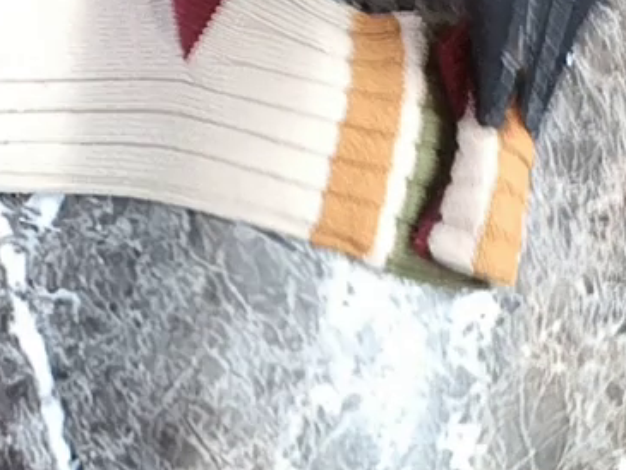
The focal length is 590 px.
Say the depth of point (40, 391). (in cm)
13.8 cm.
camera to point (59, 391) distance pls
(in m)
0.139 m.
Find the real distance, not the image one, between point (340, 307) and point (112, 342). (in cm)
6.2 cm.
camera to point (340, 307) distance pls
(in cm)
15.9 cm.
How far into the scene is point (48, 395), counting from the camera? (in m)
0.138 m.
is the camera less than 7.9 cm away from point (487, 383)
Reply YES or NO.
NO.
